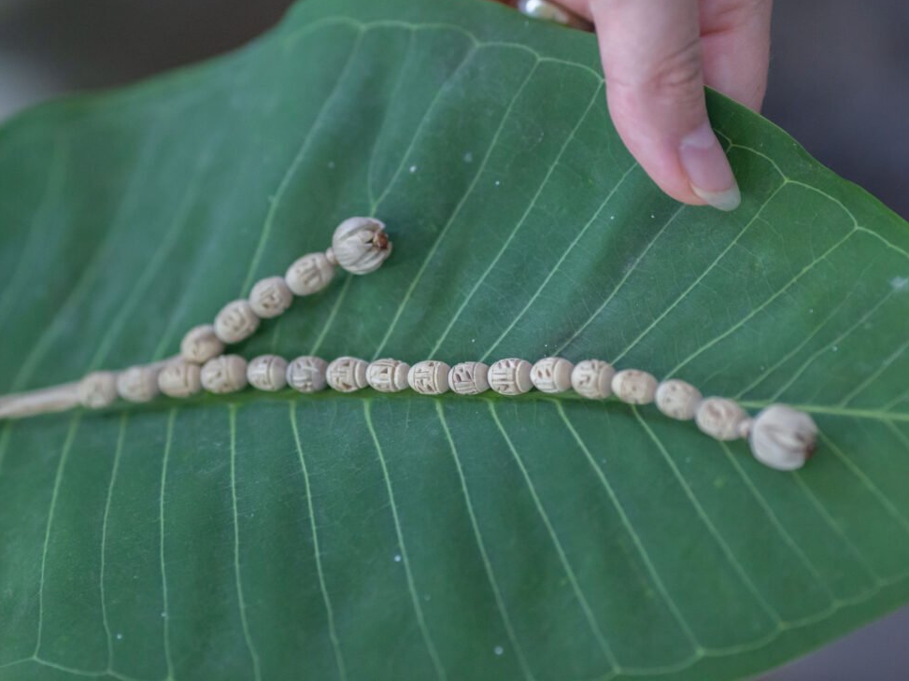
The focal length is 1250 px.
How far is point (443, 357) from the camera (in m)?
0.257
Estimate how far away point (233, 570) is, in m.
0.255
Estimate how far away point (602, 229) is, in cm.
24.6
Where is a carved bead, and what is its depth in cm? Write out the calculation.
Pixel: (783, 437)
Edge pixels: (750, 430), (816, 444)
Span in pixels = sqrt((816 - 750)**2 + (444 - 430)**2) = 67 px
Actual span ~ 1.1 cm
Depth = focal length * actual span / span in pixels = 1250 * 1.1 / 67 = 20.5 cm
